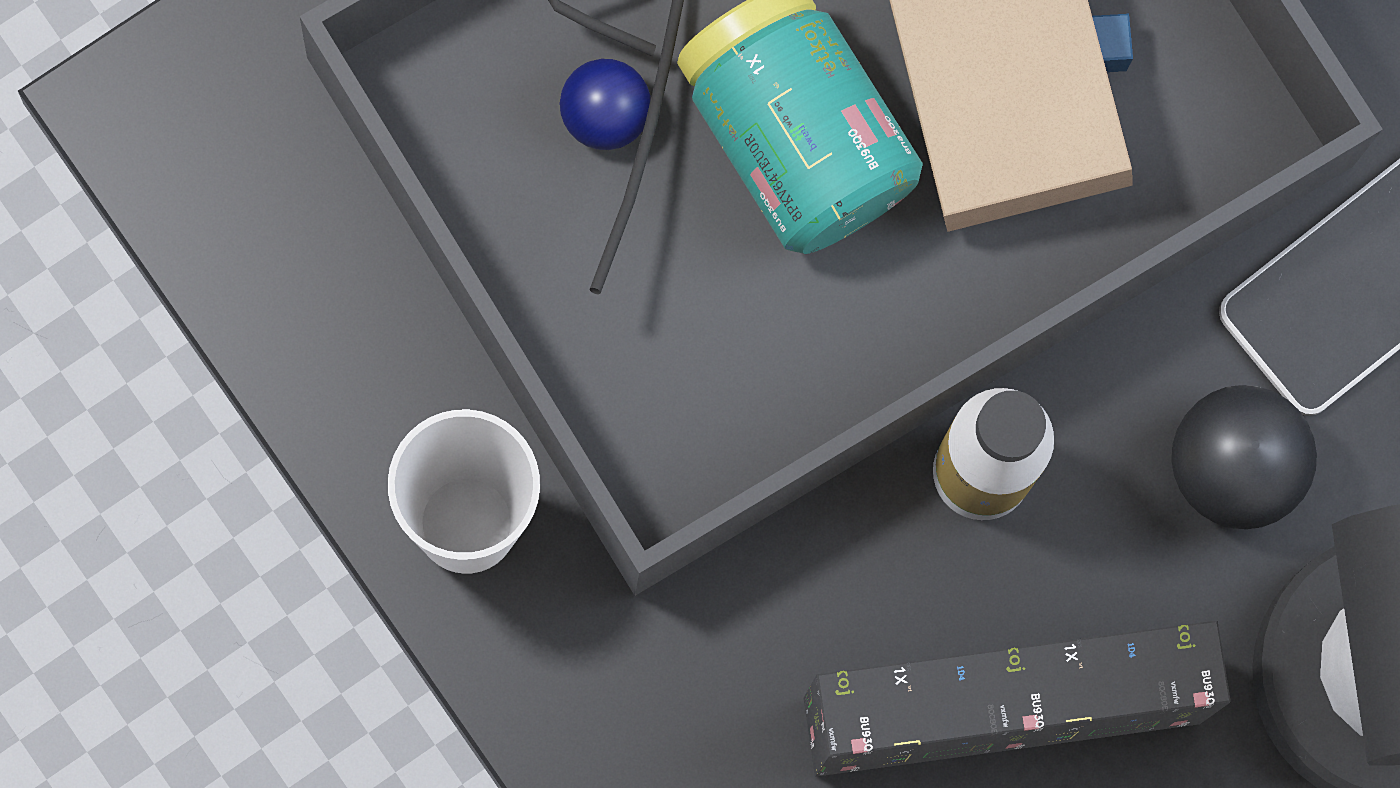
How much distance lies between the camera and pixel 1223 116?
6.958ft

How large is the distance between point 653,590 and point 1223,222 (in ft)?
1.028

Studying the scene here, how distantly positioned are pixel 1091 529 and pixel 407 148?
368 mm

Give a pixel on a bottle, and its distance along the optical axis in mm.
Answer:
(993,453), 1963 mm

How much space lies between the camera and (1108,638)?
1982 millimetres

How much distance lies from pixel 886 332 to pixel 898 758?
207mm

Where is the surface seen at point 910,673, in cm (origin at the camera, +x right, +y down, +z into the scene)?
(9.3, 12.4, 197.5)

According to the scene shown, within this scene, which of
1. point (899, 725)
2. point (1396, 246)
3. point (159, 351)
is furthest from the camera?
point (159, 351)

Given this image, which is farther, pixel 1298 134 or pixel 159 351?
pixel 159 351

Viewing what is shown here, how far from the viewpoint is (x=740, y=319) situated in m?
2.093

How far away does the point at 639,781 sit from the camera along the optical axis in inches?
80.92

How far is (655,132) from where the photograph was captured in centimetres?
210.8

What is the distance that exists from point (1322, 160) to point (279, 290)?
489mm

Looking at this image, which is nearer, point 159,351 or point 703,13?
point 703,13

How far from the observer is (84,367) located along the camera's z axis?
279.8 cm

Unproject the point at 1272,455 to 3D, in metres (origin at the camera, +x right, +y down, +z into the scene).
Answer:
(0.261, 0.028, 2.028)

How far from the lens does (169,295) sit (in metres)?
2.088

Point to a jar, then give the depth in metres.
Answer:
(799,121), 2.035 metres

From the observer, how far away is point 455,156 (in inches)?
82.76
